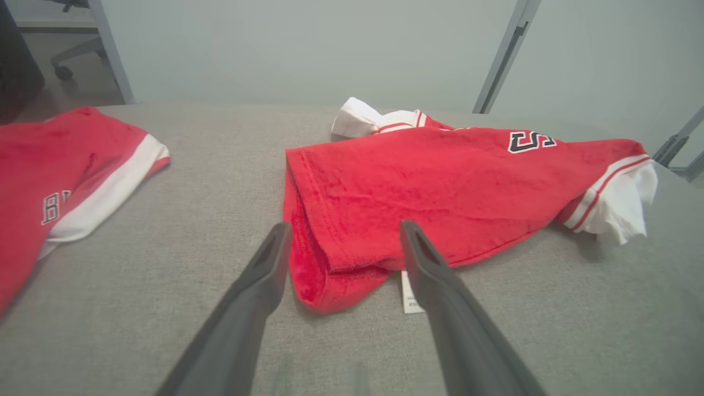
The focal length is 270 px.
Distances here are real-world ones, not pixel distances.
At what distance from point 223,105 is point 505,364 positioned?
0.468m

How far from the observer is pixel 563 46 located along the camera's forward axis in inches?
30.14

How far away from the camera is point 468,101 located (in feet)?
2.759

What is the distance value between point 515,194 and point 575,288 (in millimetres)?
100

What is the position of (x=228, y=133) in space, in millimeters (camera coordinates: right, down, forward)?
(-161, -98, 343)

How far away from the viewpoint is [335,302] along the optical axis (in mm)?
180

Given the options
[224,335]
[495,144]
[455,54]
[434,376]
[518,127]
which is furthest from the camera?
[455,54]

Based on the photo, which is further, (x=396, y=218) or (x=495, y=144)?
(x=495, y=144)

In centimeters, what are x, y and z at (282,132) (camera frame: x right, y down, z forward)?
(-9.6, -10.4, 36.1)

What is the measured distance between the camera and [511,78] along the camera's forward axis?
811 millimetres

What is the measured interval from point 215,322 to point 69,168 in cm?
27.3

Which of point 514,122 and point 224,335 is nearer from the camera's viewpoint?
point 224,335

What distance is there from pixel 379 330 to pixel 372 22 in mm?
716

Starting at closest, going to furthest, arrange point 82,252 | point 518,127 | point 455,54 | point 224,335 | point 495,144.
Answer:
1. point 224,335
2. point 82,252
3. point 495,144
4. point 518,127
5. point 455,54

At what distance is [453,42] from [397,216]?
2.321 feet

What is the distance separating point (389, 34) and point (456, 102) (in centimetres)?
30.1

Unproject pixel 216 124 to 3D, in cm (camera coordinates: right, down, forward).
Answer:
(-18.6, -11.6, 36.1)

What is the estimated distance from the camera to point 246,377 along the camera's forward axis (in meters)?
0.065

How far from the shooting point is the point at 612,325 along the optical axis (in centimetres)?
22.0

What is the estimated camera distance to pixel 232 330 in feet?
0.210

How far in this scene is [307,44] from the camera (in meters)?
0.662

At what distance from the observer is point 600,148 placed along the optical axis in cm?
27.6

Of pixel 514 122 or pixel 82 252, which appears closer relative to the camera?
pixel 82 252
